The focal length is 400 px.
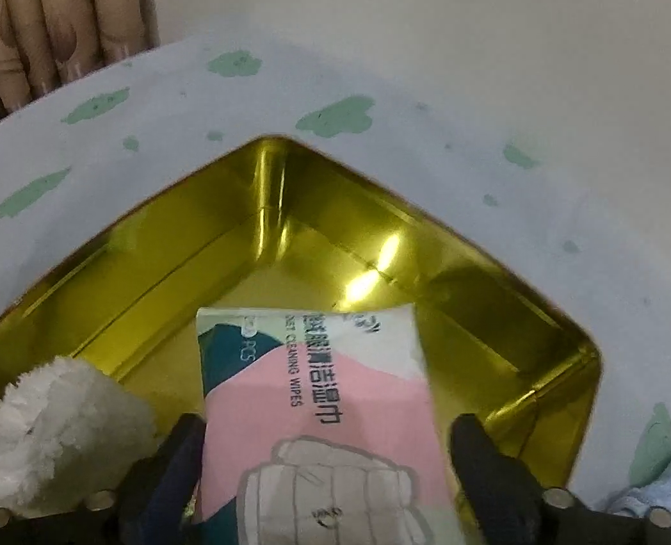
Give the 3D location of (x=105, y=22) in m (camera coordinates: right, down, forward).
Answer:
(-0.365, -0.419, 0.460)

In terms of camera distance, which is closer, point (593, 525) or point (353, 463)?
point (593, 525)

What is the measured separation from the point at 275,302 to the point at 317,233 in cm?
3.8

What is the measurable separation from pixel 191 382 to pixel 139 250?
5.6cm

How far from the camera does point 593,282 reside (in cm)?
20.3

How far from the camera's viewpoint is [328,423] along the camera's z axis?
11.2cm

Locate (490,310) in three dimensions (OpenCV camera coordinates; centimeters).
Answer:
(6.0, 1.4, 14.3)

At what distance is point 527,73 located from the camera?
0.236 metres

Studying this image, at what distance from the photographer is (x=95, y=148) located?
8.87 inches

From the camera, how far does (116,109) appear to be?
260 mm

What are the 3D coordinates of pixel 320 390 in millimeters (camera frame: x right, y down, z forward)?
(-5, 37, 121)

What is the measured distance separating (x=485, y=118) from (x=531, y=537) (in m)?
0.295

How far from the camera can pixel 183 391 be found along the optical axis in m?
0.140

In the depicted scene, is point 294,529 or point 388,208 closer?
point 294,529

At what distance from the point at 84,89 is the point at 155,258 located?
0.270 meters

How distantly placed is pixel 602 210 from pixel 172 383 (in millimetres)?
300

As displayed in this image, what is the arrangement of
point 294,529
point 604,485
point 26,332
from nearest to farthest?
point 294,529 < point 26,332 < point 604,485

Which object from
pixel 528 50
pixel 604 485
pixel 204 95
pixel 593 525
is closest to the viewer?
pixel 593 525

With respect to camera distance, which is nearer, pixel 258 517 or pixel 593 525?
pixel 593 525

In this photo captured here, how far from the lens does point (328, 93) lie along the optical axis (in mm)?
290

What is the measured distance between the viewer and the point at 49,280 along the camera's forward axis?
10.9 centimetres

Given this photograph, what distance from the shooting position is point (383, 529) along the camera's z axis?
0.285ft

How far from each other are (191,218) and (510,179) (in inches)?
8.13
